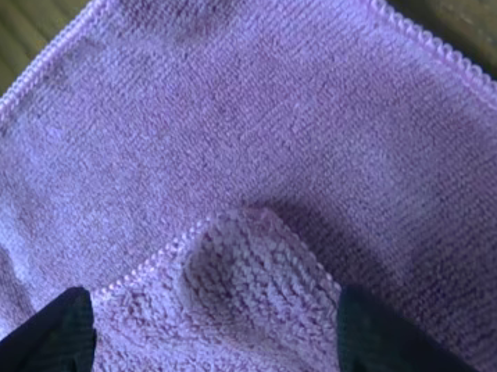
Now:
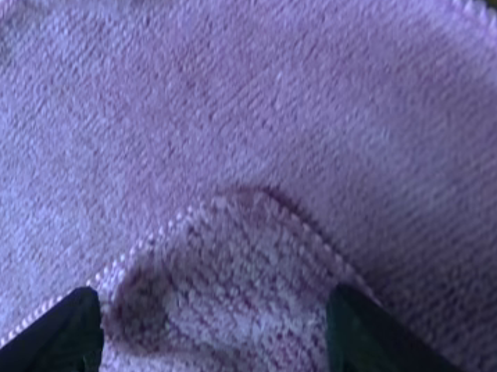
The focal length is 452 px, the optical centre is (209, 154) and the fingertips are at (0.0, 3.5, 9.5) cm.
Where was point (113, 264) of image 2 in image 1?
[146, 261]
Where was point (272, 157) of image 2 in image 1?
[290, 172]
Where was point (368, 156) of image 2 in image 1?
[368, 172]
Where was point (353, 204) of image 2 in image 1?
[356, 212]
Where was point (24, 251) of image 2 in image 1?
[75, 248]
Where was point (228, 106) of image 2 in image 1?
[253, 129]
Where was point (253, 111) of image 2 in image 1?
[274, 134]
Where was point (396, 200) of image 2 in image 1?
[391, 209]
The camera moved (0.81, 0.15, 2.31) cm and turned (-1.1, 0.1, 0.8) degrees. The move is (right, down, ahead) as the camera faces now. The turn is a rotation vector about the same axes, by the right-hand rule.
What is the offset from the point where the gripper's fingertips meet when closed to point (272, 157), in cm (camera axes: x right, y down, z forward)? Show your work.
Match in image 1: (290, 172)
Lens distortion: small
Corrected for the turn = (290, 172) rotated by (1.1, -0.1, -0.8) degrees = (289, 162)
Parallax in x = 289 - 272 = 17 px
Pixels from centre = 289 - 209 = 80 px
Depth = (focal length * move right - pixels from centre * move ahead) / parallax = (452 * 0.81 - 80 * 2.31) / 17 = (366.12 - 184.8) / 17 = 181.32 / 17 = 10.7 cm
Right of the camera = (x - centre x) * depth / focal length = (272 - 209) * 10.7 / 452 = 1.5 cm
Down from the camera = (y - centre y) * depth / focal length = (157 - 154) * 10.7 / 452 = 0.1 cm
From the fingertips = (right, down, depth) - fingertips = (1.5, 0.1, 10.7) - (0.0, 3.5, 9.5) = (1.5, -3.4, 1.2) cm
Would closing now pinch that exact spot? no
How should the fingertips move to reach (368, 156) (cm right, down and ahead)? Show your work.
Match in image 1: (368, 172)
Lens distortion: small
Corrected for the turn = (368, 172) rotated by (1.1, -0.1, -0.8) degrees = (367, 161)
Parallax in y = 161 - 156 = 5 px, too small to triangulate
Depth: about 9.8 cm
Right of the camera = (x - centre x) * depth / focal length = (368 - 209) * 9.8 / 452 = 3.4 cm
Down from the camera = (y - centre y) * depth / focal length = (156 - 154) * 9.8 / 452 = 0.0 cm
From the fingertips = (right, down, depth) - fingertips = (3.4, 0.0, 9.8) - (0.0, 3.5, 9.5) = (3.4, -3.5, 0.3) cm
Would closing now pinch that exact spot? no
